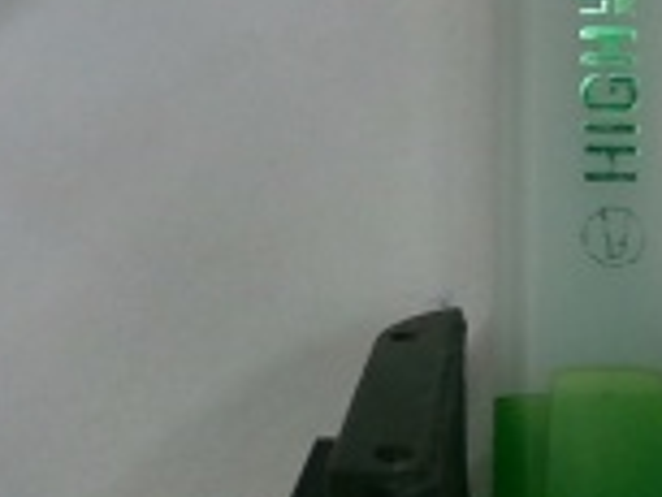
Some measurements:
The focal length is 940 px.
Which one is farther, camera-wise: the spot at pixel (x=560, y=71) or the spot at pixel (x=620, y=447)?
A. the spot at pixel (x=620, y=447)
B. the spot at pixel (x=560, y=71)
B
Find the distance between the spot at pixel (x=75, y=494) and the camera.
A. 11.6 cm
B. 6.8 cm
A
Tell me how far into the scene the spot at pixel (x=655, y=179) sits, measured from the camera.
A. 21.0 cm
B. 42.2 cm
C. 10.4 cm
D. 84.9 cm
C
